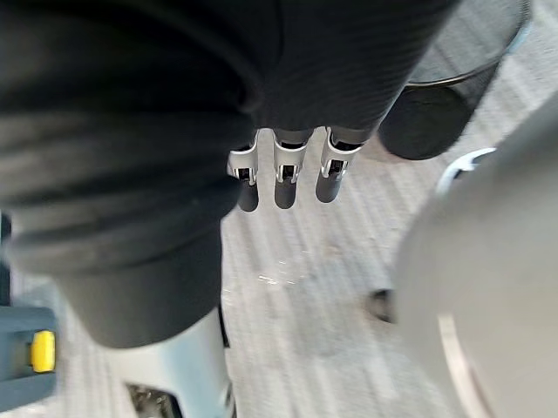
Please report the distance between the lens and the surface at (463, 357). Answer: 111 millimeters.
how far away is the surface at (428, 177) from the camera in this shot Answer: The depth is 544 millimeters.
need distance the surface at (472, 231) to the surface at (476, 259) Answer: It comes to 12 millimeters.
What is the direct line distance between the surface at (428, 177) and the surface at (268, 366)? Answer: They're about 541 millimeters apart.
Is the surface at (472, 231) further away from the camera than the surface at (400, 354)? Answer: No
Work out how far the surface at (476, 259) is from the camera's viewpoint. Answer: About 107 millimeters from the camera.
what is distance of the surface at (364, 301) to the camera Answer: The camera is 547 millimeters from the surface at (364, 301).
